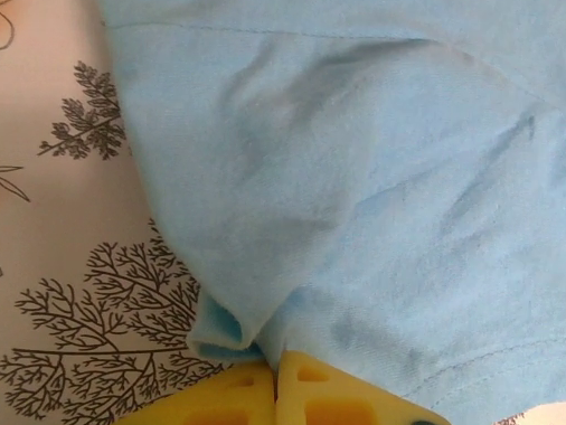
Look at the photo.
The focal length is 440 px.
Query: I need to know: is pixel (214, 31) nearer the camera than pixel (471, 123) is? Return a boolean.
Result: True
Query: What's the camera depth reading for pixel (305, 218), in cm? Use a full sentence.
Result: Looking through the camera, pixel (305, 218) is about 10.9 centimeters away.
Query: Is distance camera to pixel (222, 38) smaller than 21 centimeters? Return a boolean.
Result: True
